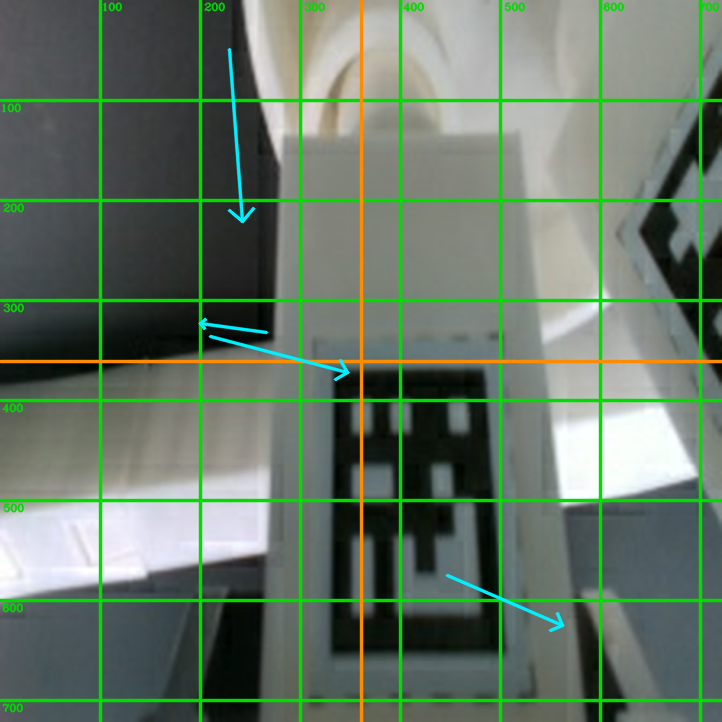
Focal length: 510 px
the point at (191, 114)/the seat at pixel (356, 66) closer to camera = the seat at pixel (356, 66)
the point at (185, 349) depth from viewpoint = 15.7 centimetres
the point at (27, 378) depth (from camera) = 15.8 centimetres
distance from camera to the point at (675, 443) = 14.2 centimetres
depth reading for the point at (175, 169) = 13.4 centimetres
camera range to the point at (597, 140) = 9.6 centimetres
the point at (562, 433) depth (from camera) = 13.7 centimetres
